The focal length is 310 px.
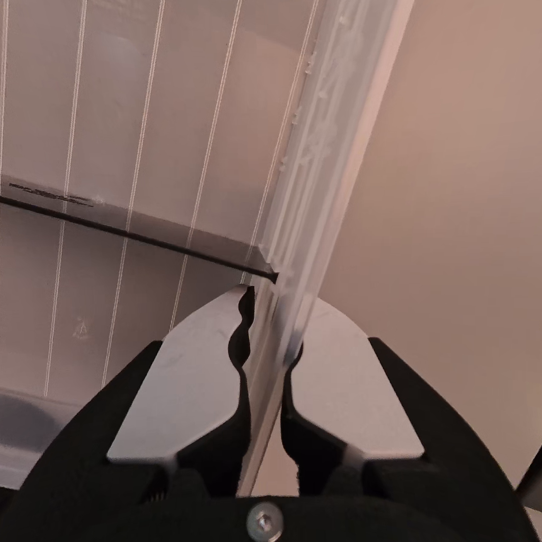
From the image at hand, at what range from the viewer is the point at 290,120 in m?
0.172

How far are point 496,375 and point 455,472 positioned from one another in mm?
185

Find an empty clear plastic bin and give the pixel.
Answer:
(304, 215)

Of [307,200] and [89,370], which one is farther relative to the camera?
[89,370]

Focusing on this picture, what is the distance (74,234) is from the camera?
176mm

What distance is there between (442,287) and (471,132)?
85mm

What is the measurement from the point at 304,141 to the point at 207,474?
0.129 metres

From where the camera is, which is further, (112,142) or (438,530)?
(112,142)

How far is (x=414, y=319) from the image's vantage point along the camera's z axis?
193 mm

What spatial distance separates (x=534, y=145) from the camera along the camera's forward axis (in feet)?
0.585

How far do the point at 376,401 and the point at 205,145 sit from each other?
0.150 m

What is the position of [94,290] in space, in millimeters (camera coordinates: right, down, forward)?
(-103, 12, 182)

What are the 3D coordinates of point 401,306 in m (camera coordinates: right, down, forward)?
(0.081, 0.023, 0.191)

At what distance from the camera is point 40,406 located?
0.188 meters

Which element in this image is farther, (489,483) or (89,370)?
(89,370)

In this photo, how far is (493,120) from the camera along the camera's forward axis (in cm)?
17.6

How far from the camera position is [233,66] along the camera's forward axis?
6.56 inches

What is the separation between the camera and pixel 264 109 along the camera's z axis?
170mm

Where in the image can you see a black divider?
(99, 221)
